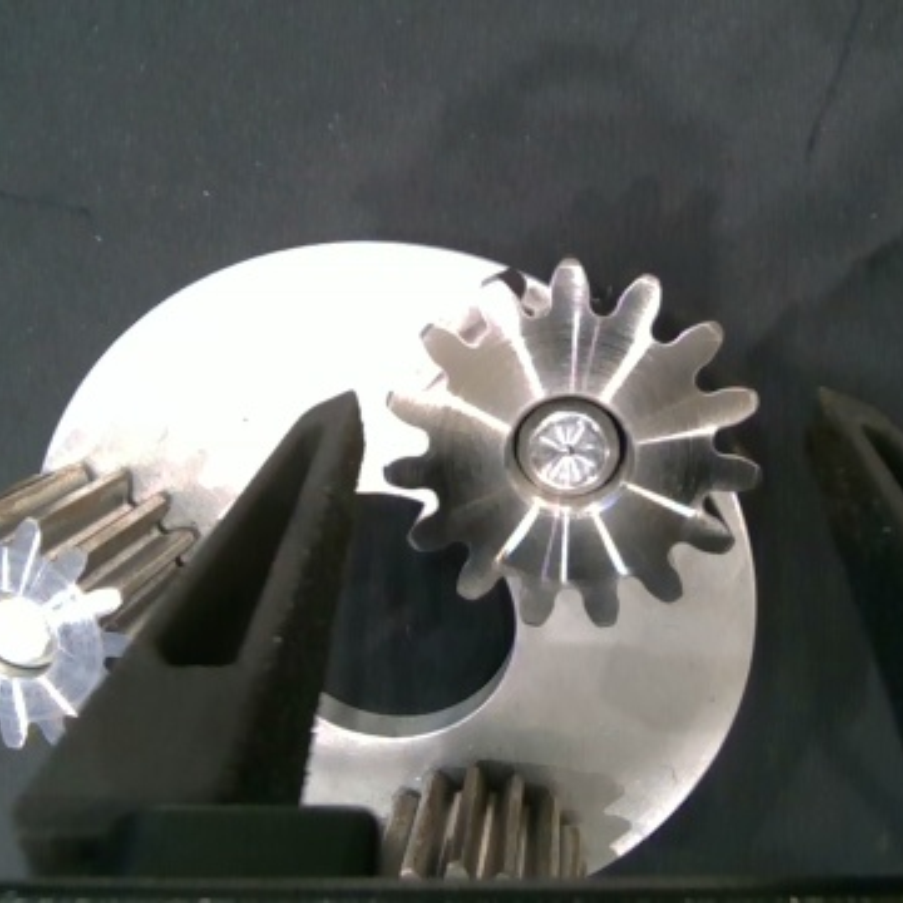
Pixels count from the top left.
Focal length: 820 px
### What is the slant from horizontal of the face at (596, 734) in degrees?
4

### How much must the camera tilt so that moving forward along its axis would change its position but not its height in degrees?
72

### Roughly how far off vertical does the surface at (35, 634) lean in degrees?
83

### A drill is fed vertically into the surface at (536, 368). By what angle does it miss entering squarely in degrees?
15

